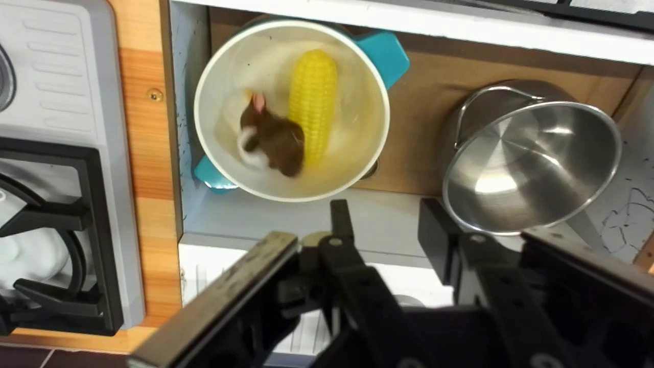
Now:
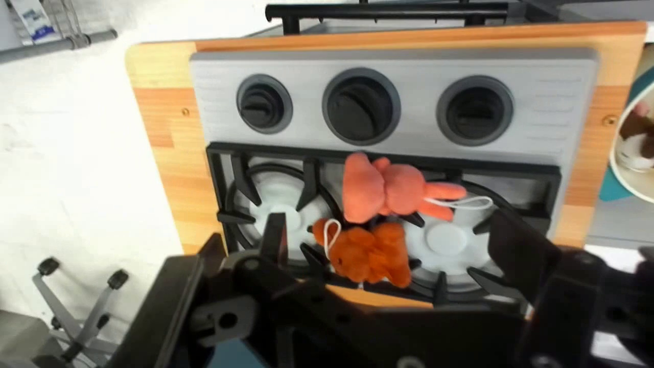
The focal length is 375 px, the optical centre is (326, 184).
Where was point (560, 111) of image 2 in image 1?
[69, 74]
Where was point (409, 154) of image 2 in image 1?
out of view
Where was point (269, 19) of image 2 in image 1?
out of view
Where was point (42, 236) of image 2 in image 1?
out of view
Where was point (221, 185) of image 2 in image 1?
out of view
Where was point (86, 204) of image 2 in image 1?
out of view
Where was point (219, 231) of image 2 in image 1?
out of view
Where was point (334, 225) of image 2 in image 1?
out of view
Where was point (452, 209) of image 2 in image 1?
out of view
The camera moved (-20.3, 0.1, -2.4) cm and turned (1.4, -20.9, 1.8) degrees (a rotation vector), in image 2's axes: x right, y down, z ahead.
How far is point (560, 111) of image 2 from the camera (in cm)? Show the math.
Match in image 1: (69, 74)
Lens distortion: small
Without the rotation = (69, 74) rotated by (-1.4, 20.9, -1.8) degrees = (234, 105)
Parallax in x = 234 - 560 = -326 px
Pixels from centre = 234 - 326 = -92 px
Depth = (focal length * move right - pixels from centre * move ahead) / parallax = (375 * (-20.3) - (-92) * (-2.4)) / (-326) = (-7612.5 - 220.8) / (-326) = -7833.3 / (-326) = 24.0 cm
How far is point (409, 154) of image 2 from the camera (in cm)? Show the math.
Match in image 1: out of view, so can't triangulate
Depth ≈ 28.5 cm
